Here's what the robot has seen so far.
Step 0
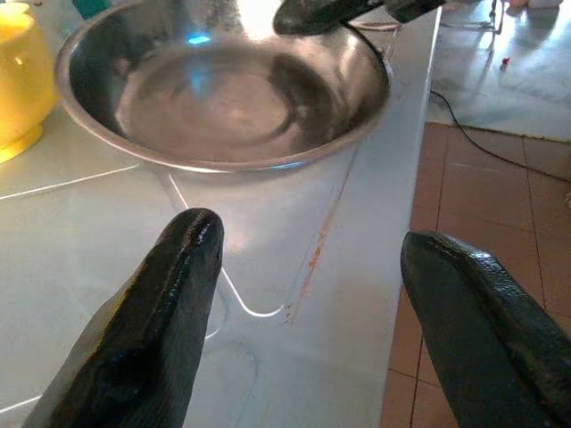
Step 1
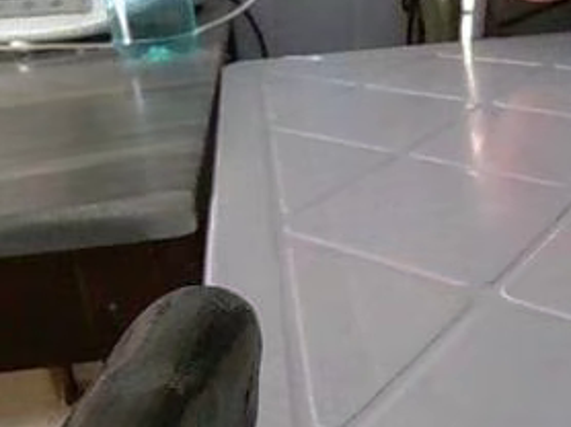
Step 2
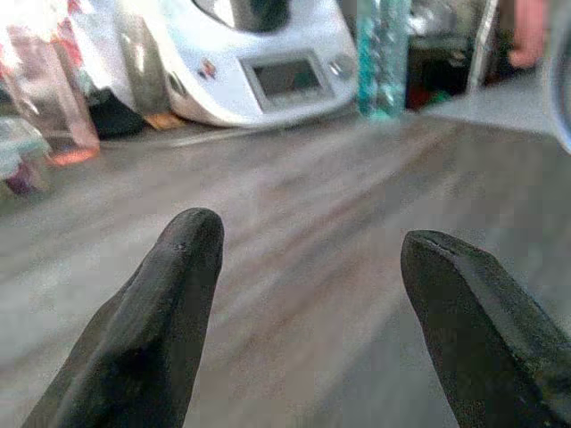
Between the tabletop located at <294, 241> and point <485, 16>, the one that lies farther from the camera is point <485, 16>.
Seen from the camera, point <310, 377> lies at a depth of 16.2 centimeters.
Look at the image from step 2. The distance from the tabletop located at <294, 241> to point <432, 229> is 10.1 centimeters.
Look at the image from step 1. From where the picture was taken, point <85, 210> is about 42.9 centimeters away.
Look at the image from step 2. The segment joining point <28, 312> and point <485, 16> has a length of 77.8 centimeters.
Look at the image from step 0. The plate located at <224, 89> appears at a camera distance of 25.1 centimeters.
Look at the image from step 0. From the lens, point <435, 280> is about 8.4 centimeters away.
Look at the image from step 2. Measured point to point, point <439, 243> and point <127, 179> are 36.5 centimeters apart.
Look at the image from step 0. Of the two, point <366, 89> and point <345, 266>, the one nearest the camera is point <345, 266>.
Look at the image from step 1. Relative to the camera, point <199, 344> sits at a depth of 9.0 centimeters.
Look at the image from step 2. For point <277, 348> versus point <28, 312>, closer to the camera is point <277, 348>.
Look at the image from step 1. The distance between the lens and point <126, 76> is 69.8 centimeters.
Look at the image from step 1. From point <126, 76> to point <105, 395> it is 64.1 centimeters.
